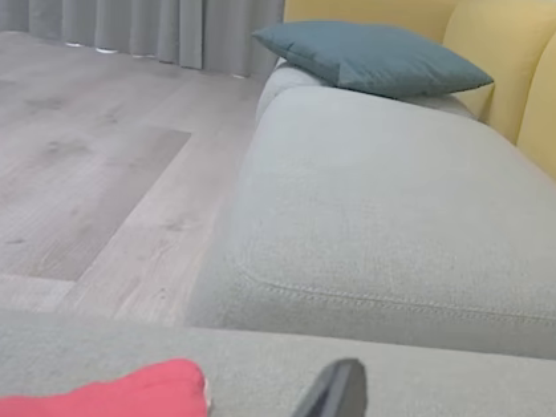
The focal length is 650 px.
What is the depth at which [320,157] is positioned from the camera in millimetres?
953

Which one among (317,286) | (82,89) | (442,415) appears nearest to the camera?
(442,415)

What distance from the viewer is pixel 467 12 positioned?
2.414 m

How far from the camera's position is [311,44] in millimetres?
1756

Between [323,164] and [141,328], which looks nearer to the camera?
[141,328]

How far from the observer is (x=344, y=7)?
9.267 feet

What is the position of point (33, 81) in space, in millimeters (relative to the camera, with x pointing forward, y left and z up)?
(2809, 838, 437)

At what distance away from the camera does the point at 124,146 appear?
2.171 m

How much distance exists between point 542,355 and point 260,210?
348 millimetres

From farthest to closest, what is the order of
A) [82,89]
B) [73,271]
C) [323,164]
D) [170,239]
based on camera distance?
1. [82,89]
2. [170,239]
3. [73,271]
4. [323,164]

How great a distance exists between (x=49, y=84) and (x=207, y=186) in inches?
45.42

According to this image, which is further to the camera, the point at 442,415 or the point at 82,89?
the point at 82,89

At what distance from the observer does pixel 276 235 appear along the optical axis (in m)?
0.690

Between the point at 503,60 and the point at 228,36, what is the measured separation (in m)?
2.172

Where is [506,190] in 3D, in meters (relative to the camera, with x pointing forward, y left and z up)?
(0.944, -0.332, 0.034)

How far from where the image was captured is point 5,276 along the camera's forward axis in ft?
4.267

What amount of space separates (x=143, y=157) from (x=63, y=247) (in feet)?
2.290

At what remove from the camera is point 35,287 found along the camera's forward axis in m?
1.273

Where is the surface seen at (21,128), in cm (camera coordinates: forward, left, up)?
(220.8, 69.7, 21.2)

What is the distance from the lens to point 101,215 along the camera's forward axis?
163.0 centimetres

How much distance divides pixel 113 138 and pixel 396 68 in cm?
94.7

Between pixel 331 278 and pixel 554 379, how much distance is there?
257 mm
